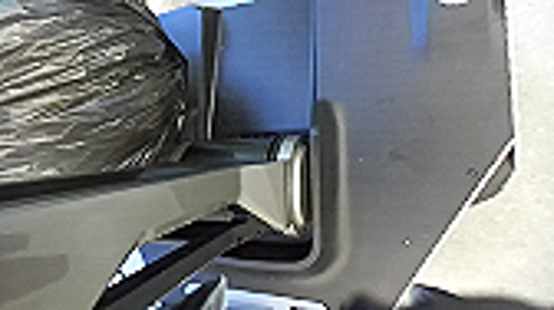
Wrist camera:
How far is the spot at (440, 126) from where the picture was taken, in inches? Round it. 14 in
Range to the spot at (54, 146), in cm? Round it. 26 cm
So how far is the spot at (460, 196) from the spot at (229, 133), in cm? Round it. 33 cm
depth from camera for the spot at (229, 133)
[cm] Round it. 49 cm
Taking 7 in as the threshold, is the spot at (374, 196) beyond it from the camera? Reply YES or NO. YES
